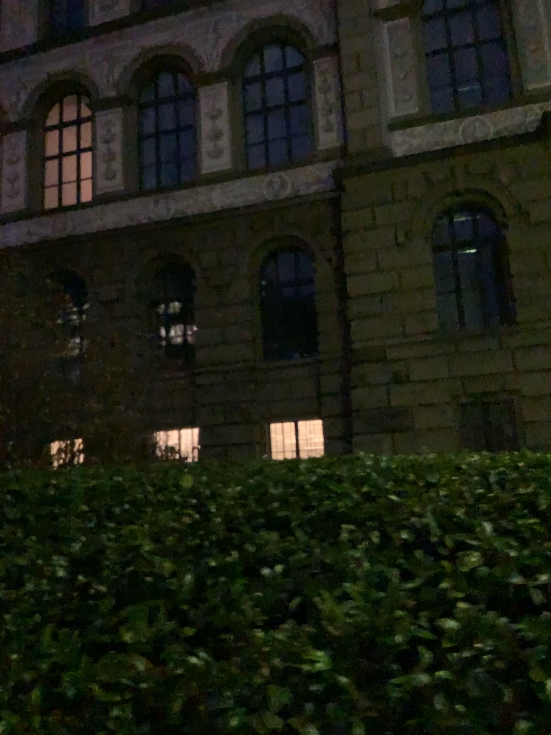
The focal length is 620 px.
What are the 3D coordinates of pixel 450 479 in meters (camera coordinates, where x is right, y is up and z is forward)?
(0.58, -0.39, 2.02)

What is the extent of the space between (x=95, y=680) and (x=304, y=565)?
0.58 m

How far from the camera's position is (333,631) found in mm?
1385

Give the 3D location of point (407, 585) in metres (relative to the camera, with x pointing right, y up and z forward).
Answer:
(0.32, -0.55, 1.50)

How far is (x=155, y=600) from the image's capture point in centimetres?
164

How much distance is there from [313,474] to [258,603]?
763mm

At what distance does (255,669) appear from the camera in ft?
4.43

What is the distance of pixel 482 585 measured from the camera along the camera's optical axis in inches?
57.9

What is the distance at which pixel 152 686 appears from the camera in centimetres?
138

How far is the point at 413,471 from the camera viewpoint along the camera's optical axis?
2148 mm

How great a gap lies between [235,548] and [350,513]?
0.37m

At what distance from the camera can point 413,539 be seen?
177cm

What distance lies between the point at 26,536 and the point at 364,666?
1200 mm

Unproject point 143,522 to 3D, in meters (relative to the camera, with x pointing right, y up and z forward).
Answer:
(-0.41, -0.50, 1.91)

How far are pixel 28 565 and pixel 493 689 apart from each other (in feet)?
4.29

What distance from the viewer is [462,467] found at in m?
2.13

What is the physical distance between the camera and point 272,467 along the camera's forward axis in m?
2.44
